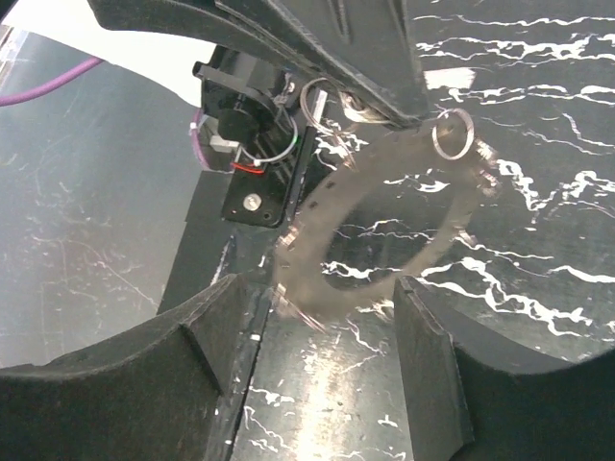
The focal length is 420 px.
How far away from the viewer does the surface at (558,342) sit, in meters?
Its depth is about 0.336 m.
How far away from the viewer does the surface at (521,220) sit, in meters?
Its depth is about 0.379 m.
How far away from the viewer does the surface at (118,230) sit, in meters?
Its depth is about 0.498 m.
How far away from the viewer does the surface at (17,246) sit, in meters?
Its depth is about 0.531 m.
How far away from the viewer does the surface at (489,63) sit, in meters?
Its depth is about 0.445 m.
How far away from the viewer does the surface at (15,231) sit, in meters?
Its depth is about 0.539 m.
